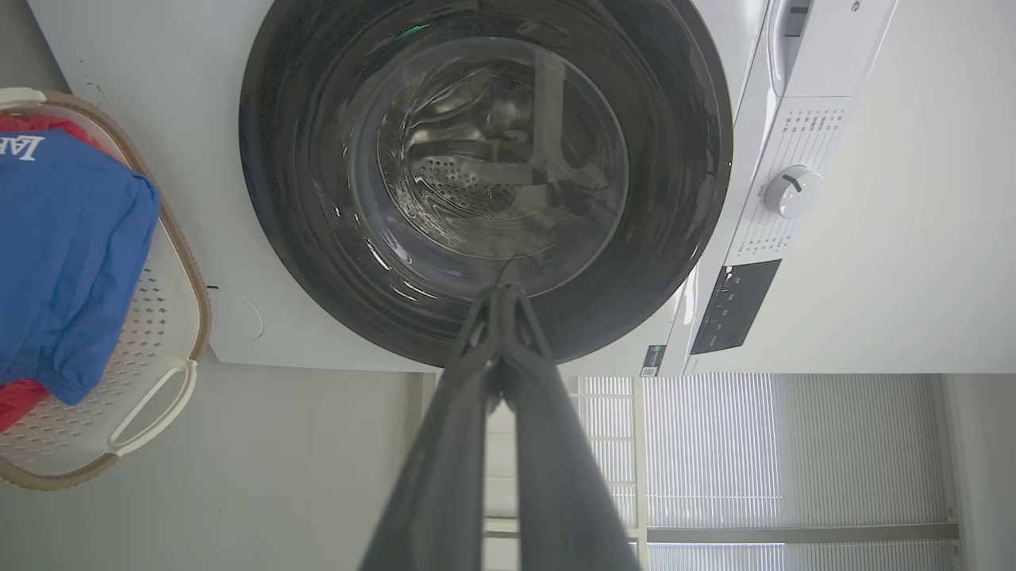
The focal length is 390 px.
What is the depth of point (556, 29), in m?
0.34
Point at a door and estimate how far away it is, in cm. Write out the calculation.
Position in the image: (302, 239)
Edges: (246, 183), (727, 183)
Size in the image = 727 - 246 = 481 px
Real size ≈ 49.1 cm
Depth = focal length × real size / size in the image = 390 × 49.1 / 481 = 39.8 cm
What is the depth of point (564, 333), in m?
0.50
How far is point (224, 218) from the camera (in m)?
0.47
